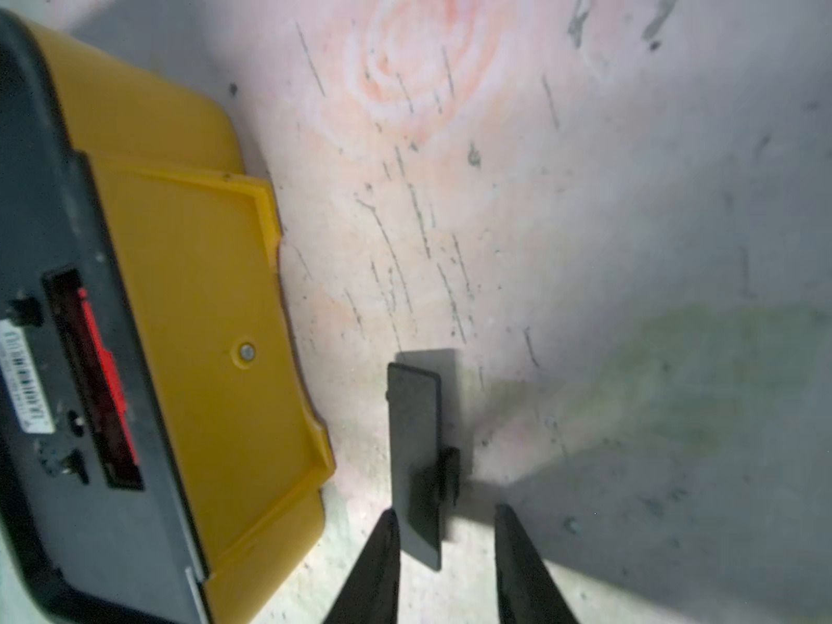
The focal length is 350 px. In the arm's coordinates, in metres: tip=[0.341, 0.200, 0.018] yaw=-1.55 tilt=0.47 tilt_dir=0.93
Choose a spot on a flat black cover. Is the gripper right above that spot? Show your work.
Flat black cover: at (416, 432)
Where the gripper would land: (441, 519)
Error right in the picture ≈ -0.008 m
Error up in the picture ≈ 0.022 m
Picture right, in the arm's axes = (cos(yaw), sin(yaw)) = (cos(-1.55), sin(-1.55)) = (0.021, -1.000)
Picture up, in the arm's axes = (-sin(yaw), cos(yaw)) = (1.000, 0.021)
Move = error right · picture right + error up · picture up = -0.008 · (0.021, -1.000) + 0.022 · (1.000, 0.021) = (0.022, 0.008) m
Goal = tip + move = (0.341, 0.200) + (0.022, 0.008) = (0.363, 0.208) m
Length of the move = √(0.022² + 0.008²) = 0.023 m
Lined up (within 0.02 m)? 0.023 ≥ 0.02, so no
